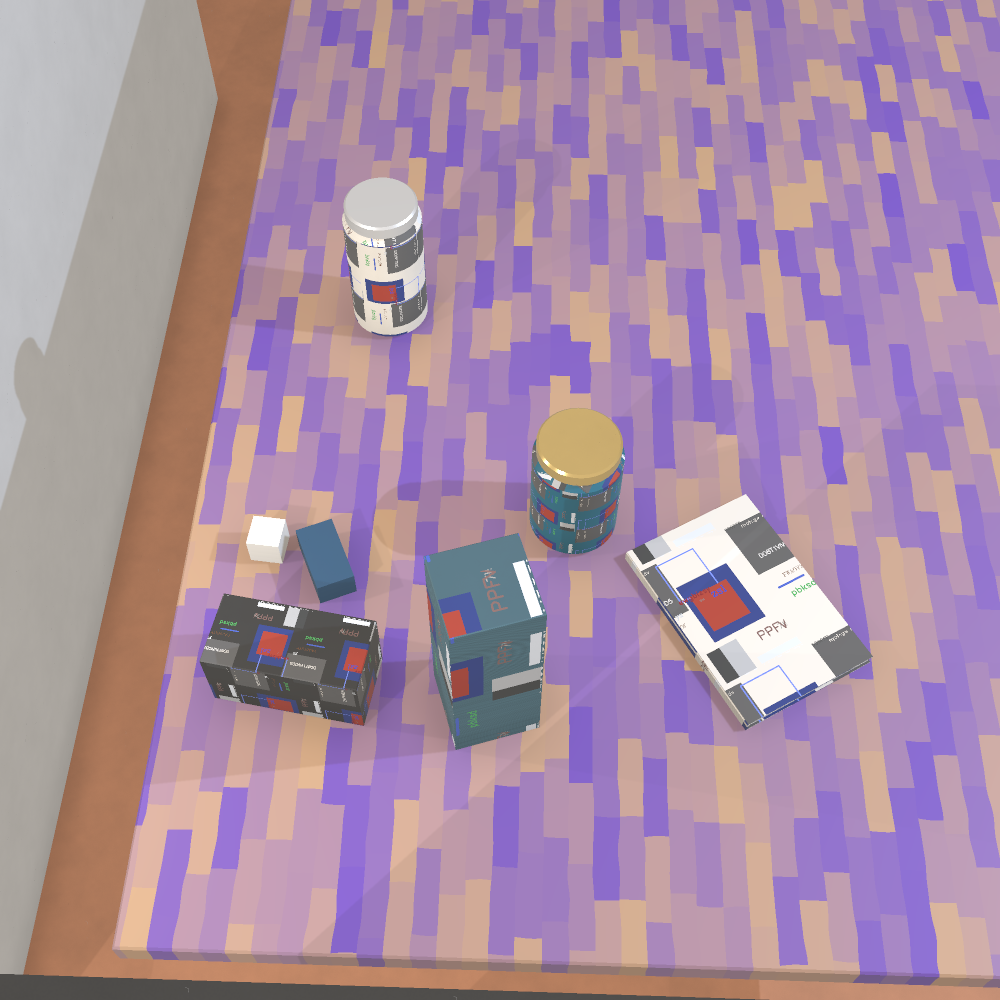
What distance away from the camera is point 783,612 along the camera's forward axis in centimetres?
113.8

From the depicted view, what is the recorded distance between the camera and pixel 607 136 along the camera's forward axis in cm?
148.2

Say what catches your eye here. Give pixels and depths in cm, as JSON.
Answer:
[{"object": "cube", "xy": [267, 539], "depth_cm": 115.6}, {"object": "jar", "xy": [576, 480], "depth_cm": 108.3}]

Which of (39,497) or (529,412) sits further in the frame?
(39,497)

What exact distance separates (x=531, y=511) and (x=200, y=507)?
1.004 feet

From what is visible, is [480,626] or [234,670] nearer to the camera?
[480,626]

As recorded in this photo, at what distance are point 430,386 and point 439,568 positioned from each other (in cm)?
37.9

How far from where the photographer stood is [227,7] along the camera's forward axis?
2.564 metres

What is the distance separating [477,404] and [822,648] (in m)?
0.400

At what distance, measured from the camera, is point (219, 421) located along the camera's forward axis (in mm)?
1262

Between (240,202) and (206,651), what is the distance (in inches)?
54.91

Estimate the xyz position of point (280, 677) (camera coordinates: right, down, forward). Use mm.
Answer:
(-174, 141, 1041)

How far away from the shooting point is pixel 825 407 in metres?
1.274

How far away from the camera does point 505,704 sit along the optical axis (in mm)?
1032

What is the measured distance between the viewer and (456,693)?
3.245 feet

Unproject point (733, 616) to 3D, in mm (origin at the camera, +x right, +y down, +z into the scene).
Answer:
(202, 101, 1136)

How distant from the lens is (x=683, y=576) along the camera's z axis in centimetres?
115.8

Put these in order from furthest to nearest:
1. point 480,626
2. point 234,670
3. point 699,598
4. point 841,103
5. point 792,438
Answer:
point 841,103
point 792,438
point 699,598
point 234,670
point 480,626
